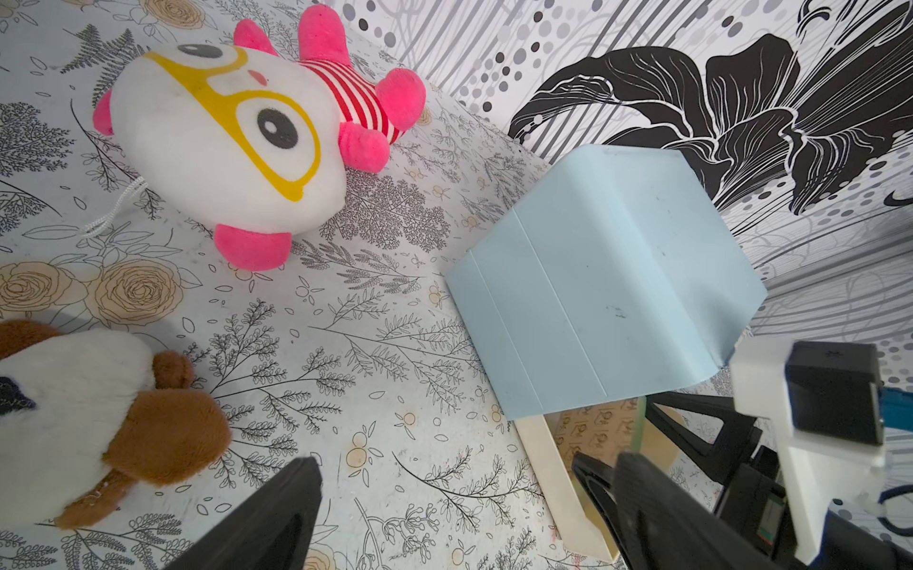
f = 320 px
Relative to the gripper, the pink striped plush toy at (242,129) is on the left.
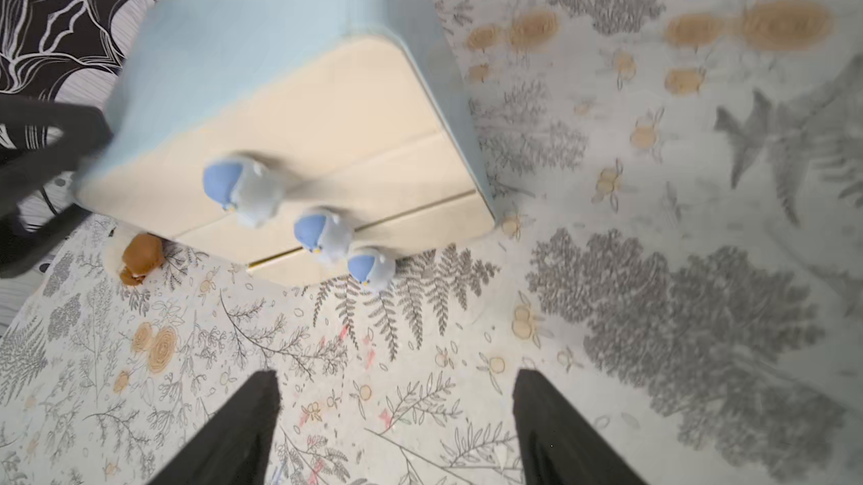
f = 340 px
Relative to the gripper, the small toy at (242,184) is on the left.
